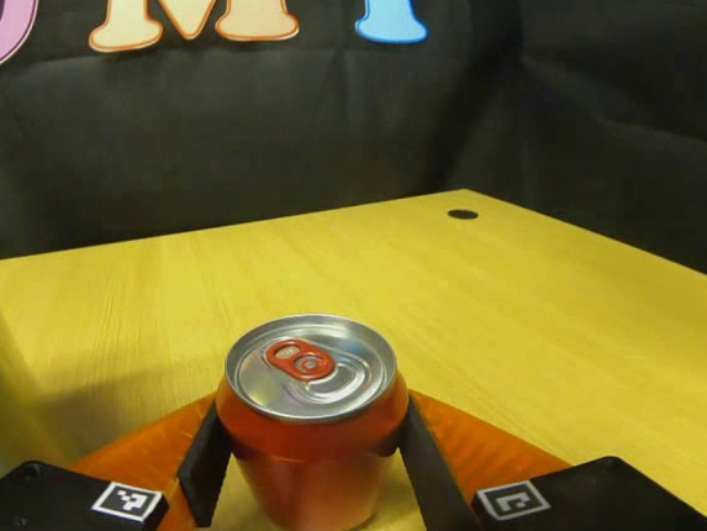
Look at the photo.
For this image, determine the depth of pixel <522, 462>. Measure in meters.
roughly 0.087 m
I'm trying to figure out if pixel <302, 114> or pixel <259, 382> is closer to the camera. Which?
pixel <259, 382>
Estimate, in the real 3D scene, the distance from pixel <302, 114> to pixel <367, 77>. Measure in meters.
roughly 0.150 m
I'd like the distance from the camera to pixel <526, 180>. Measure in meters.
roughly 0.871 m
I'm checking: pixel <221, 189> further than 0.43 m from the camera?
yes
Tell me the distance from the viewpoint to pixel <478, 324>. Measure in meters.
roughly 0.341 m
